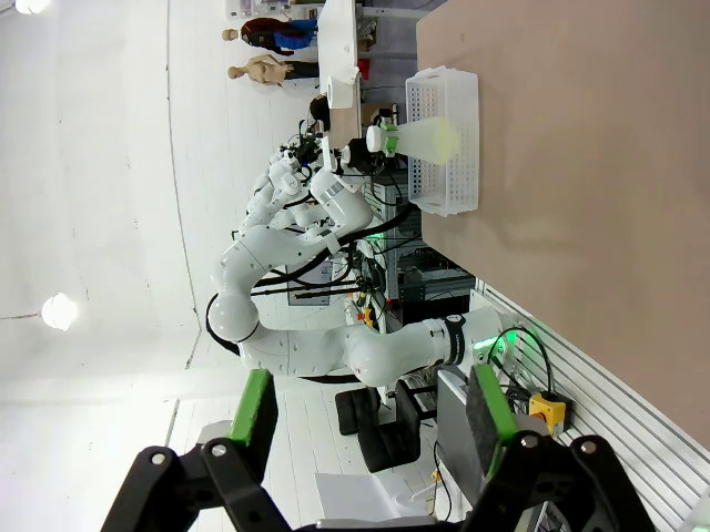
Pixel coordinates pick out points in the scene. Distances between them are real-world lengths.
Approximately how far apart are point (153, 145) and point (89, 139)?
907 millimetres

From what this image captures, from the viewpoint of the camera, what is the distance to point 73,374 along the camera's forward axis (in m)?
4.338

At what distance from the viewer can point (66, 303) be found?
2.966 meters

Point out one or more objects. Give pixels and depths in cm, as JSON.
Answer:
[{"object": "basket", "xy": [448, 188], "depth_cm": 72.8}, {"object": "greenish glow", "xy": [486, 344], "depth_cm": 93.2}]

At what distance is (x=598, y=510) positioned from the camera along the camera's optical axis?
0.238ft

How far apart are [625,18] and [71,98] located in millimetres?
5450

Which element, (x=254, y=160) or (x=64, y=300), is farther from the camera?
(x=254, y=160)

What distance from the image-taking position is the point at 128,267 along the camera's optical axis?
4777 mm

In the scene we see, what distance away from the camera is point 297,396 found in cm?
412.3

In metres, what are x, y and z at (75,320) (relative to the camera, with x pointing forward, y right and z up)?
(4.882, -4.170, -0.720)

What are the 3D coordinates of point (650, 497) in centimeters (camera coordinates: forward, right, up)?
(46.6, 49.4, -38.0)

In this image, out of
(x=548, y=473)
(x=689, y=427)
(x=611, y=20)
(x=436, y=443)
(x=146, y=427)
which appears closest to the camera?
(x=548, y=473)

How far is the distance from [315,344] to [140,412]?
162.69 inches

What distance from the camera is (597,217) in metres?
0.450

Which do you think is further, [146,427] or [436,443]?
[146,427]

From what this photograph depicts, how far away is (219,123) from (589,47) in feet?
15.094

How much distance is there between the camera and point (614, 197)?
0.416 m

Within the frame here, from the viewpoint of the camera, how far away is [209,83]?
407.3 centimetres
